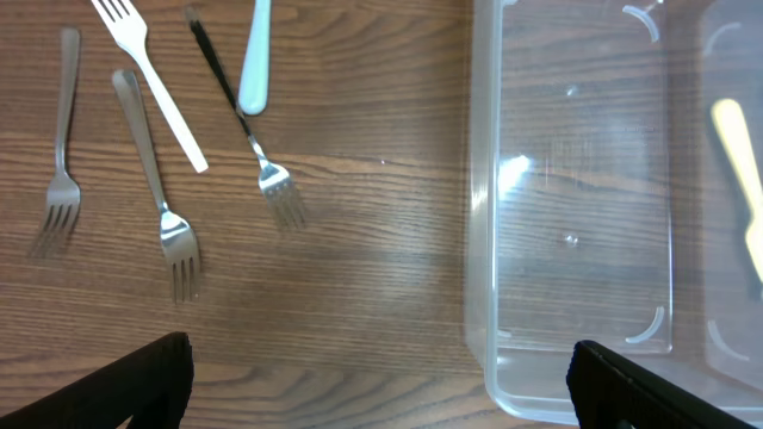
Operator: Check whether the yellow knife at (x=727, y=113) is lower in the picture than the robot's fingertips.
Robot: No.
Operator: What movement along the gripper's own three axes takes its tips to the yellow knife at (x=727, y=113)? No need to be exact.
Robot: Looks like 28 centimeters right, 1 centimeter up and 25 centimeters forward.
